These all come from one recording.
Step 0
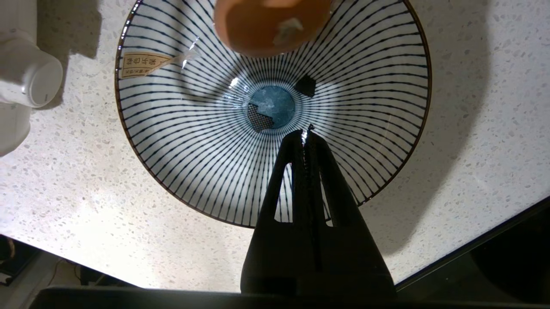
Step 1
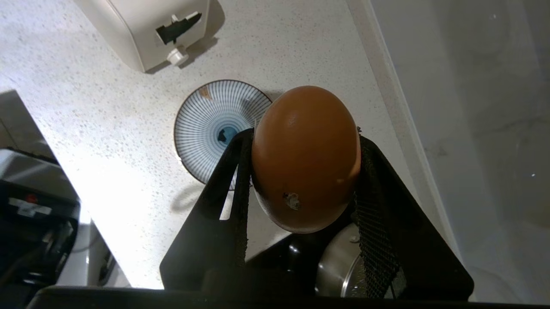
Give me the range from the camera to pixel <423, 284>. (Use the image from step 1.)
Depth: 6.6 centimetres.
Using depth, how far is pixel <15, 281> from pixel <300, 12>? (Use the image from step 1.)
approx 107.1 centimetres
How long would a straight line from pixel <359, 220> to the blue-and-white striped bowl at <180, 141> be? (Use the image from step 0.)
My estimate is 14.3 centimetres.
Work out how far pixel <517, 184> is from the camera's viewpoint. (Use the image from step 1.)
Close to 44.6 centimetres.
